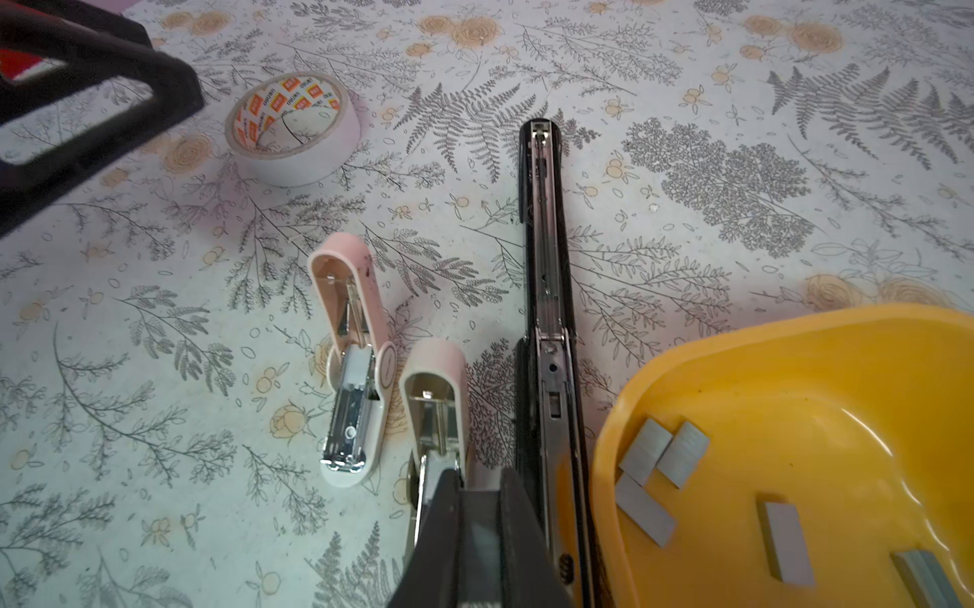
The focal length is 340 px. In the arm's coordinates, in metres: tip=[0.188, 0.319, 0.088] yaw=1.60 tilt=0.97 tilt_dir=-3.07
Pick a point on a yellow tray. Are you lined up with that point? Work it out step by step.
Yellow tray: at (830, 404)
Where the gripper would land, going straight down: (477, 489)
Error right in the image ≈ 0.169 m
Error up in the image ≈ 0.033 m
Image right, in the arm's axes = (cos(yaw), sin(yaw)) = (cos(1.60), sin(1.60)) = (-0.029, 1.000)
Image up, in the arm's axes = (-sin(yaw), cos(yaw)) = (-1.000, -0.029)
Move = error right · image right + error up · image up = 0.169 · (-0.029, 1.000) + 0.033 · (-1.000, -0.029) = (-0.038, 0.168) m
Goal = tip + move = (0.188, 0.319) + (-0.038, 0.168) = (0.150, 0.487) m
Distance to move = √((-0.038)² + 0.168²) = 0.172 m
Lined up (within 0.02 m)? 0.172 ≥ 0.02, so no
